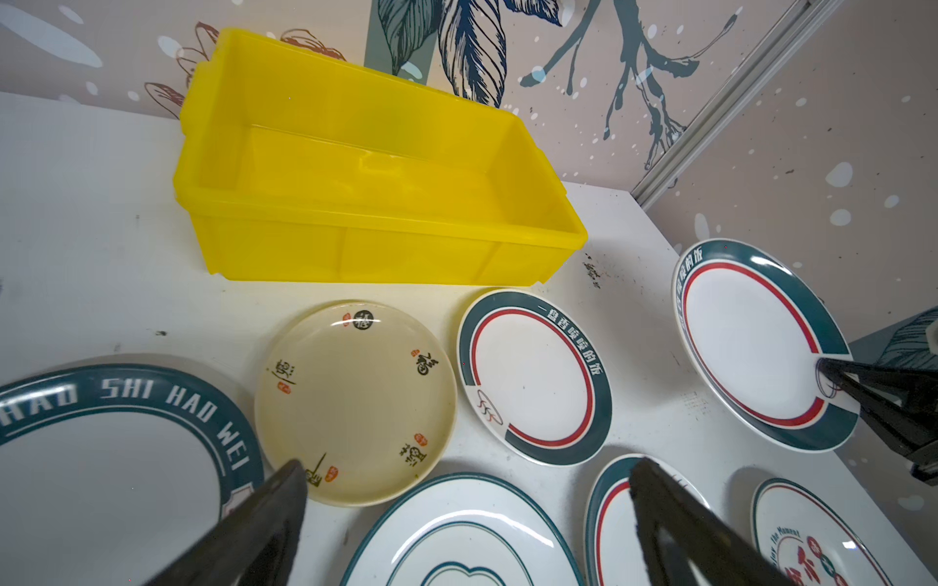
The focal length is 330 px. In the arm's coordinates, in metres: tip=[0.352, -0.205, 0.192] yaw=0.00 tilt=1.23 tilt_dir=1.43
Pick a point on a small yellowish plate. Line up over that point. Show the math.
Small yellowish plate: at (355, 401)
Where the gripper would land: (365, 547)
Offset right in the image ≈ -0.023 m
Offset up in the image ≈ 0.091 m
Image right, in the arm's axes = (cos(yaw), sin(yaw)) = (cos(0.00), sin(0.00)) = (1.000, 0.000)
Image up, in the arm's axes = (-sin(yaw), cos(yaw)) = (0.000, 1.000)
Move = offset right × image right + offset up × image up = -0.023 × (1.000, 0.000) + 0.091 × (0.000, 1.000) = (-0.023, 0.091) m
Goal = tip + move = (0.352, -0.205) + (-0.023, 0.091) = (0.329, -0.114) m
Length of the move = √((-0.023)² + 0.091²) = 0.094 m
Lined up to begin with (within 0.02 m)? 0.094 ≥ 0.02, so no
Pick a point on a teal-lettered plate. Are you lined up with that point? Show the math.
Teal-lettered plate: at (101, 457)
Where the gripper would land: (365, 547)
Offset right in the image ≈ -0.156 m
Offset up in the image ≈ 0.037 m
Image right, in the arm's axes = (cos(yaw), sin(yaw)) = (cos(0.00), sin(0.00)) = (1.000, 0.000)
Image up, in the arm's axes = (-sin(yaw), cos(yaw)) = (0.000, 1.000)
Move = offset right × image right + offset up × image up = -0.156 × (1.000, 0.000) + 0.037 × (0.000, 1.000) = (-0.156, 0.037) m
Goal = tip + move = (0.352, -0.205) + (-0.156, 0.037) = (0.196, -0.168) m
Length of the move = √((-0.156)² + 0.037²) = 0.160 m
Lined up (within 0.02 m)? 0.160 ≥ 0.02, so no
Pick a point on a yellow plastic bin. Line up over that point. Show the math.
Yellow plastic bin: at (375, 172)
Where the gripper would land: (365, 547)
Offset right in the image ≈ -0.059 m (as if seen from straight overhead; perspective puts the point's pixel right of the landing spot)
Offset up in the image ≈ 0.373 m
Image right, in the arm's axes = (cos(yaw), sin(yaw)) = (cos(0.00), sin(0.00)) = (1.000, 0.000)
Image up, in the arm's axes = (-sin(yaw), cos(yaw)) = (0.000, 1.000)
Move = offset right × image right + offset up × image up = -0.059 × (1.000, 0.000) + 0.373 × (0.000, 1.000) = (-0.059, 0.373) m
Goal = tip + move = (0.352, -0.205) + (-0.059, 0.373) = (0.293, 0.168) m
Length of the move = √((-0.059)² + 0.373²) = 0.378 m
Lined up to begin with (within 0.02 m)? 0.378 ≥ 0.02, so no
